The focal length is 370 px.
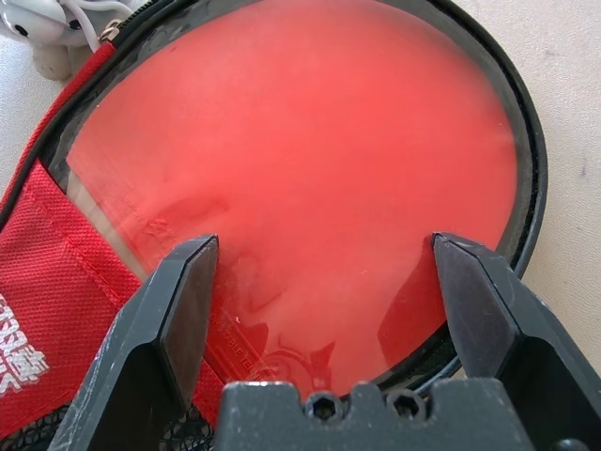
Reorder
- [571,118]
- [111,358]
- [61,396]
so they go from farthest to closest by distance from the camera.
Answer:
[571,118] → [61,396] → [111,358]

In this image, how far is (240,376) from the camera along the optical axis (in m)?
0.112

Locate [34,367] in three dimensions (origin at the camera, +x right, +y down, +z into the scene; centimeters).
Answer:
(-7.5, 4.1, 10.5)

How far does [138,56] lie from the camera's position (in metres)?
0.148

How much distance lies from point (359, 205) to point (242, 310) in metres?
0.053

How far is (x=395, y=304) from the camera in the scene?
0.388ft

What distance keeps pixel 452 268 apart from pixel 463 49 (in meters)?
0.097

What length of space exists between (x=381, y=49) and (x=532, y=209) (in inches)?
3.28

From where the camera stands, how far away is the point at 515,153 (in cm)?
13.3

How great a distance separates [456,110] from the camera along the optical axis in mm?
139

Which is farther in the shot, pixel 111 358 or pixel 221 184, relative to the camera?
pixel 221 184

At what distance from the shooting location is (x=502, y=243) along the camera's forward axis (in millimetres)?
124

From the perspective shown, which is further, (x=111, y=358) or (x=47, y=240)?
(x=47, y=240)

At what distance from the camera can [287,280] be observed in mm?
121

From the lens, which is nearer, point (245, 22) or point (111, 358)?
point (111, 358)

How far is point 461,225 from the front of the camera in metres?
0.126

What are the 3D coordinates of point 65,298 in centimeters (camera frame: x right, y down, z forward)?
(-7.1, 2.3, 11.3)

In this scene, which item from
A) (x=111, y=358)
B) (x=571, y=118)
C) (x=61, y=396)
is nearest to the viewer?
(x=111, y=358)

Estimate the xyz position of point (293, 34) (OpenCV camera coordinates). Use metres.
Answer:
(-0.001, -0.078, 0.151)

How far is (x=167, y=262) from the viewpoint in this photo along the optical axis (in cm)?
9.3

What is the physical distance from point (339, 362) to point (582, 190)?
4.29 inches

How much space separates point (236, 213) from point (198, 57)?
7.0cm

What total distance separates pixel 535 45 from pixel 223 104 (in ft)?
0.432
